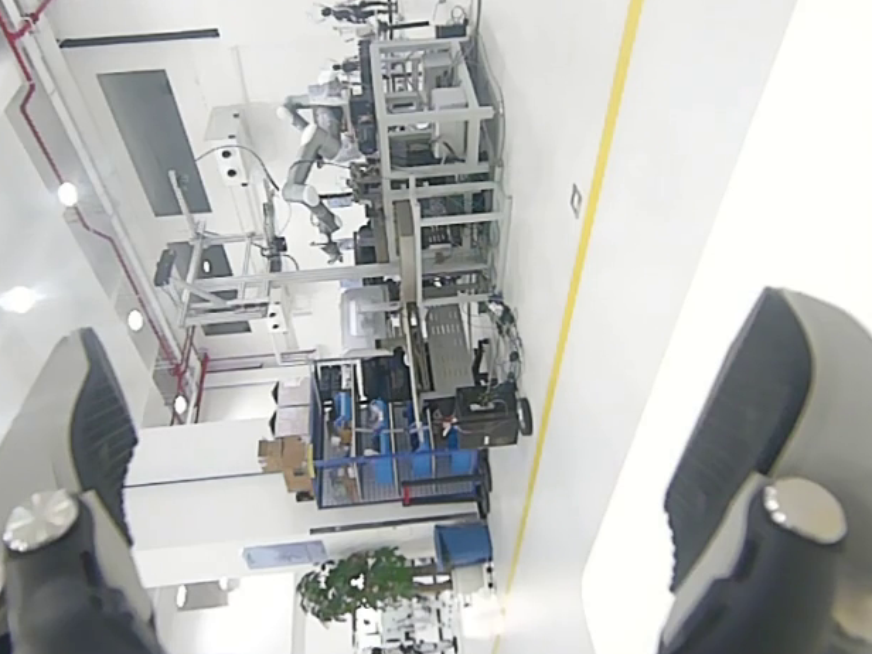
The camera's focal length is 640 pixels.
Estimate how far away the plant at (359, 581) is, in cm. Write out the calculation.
Real size ≈ 115.6 cm
Edges: (299, 602), (410, 565)
Size in the image = √((410 - 299)² + (602 - 565)²) = 117 px
Depth = focal length · real size / size in the image = 640 · 115.6 / 117 = 632.3 cm
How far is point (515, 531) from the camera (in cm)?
478.1
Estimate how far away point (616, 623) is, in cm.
68.9
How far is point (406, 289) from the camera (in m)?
4.686
